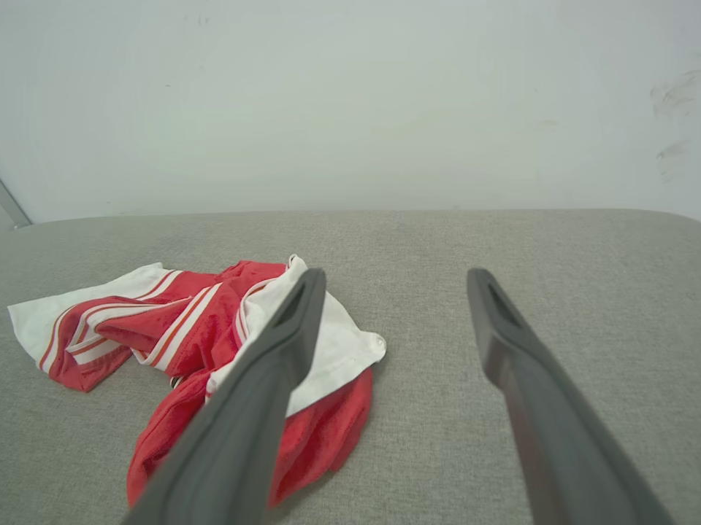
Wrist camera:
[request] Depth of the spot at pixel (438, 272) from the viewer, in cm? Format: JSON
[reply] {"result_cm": 35.6}
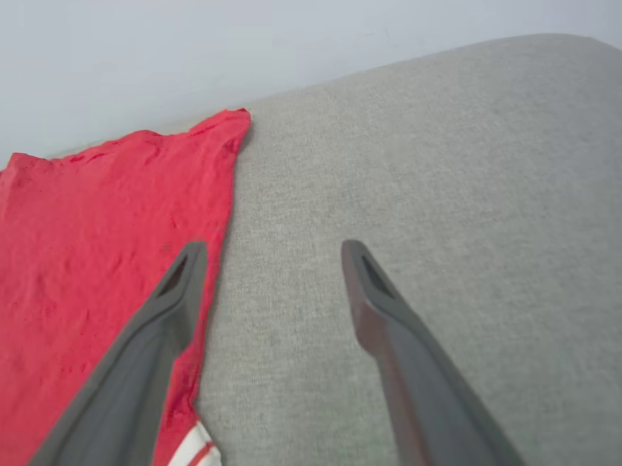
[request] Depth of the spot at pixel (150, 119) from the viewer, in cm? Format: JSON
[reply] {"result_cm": 56.4}
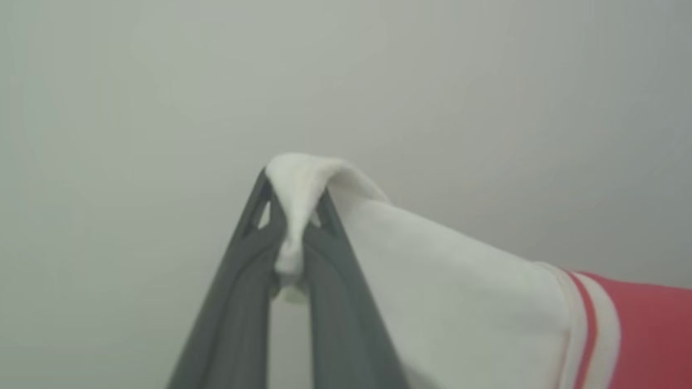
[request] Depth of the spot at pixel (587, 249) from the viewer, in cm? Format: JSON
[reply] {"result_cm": 51.0}
